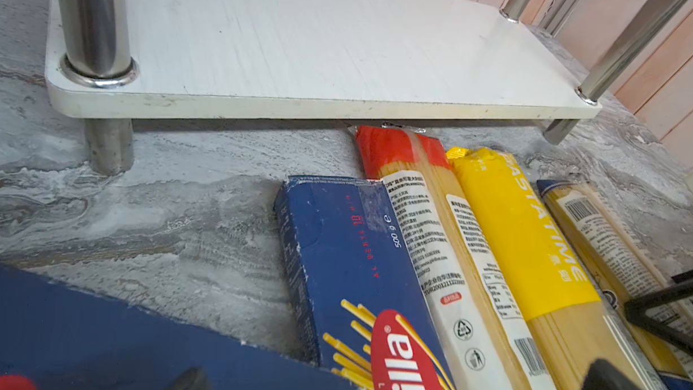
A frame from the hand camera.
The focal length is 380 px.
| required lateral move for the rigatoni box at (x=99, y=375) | Left. |
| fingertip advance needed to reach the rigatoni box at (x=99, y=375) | 14 millimetres. |
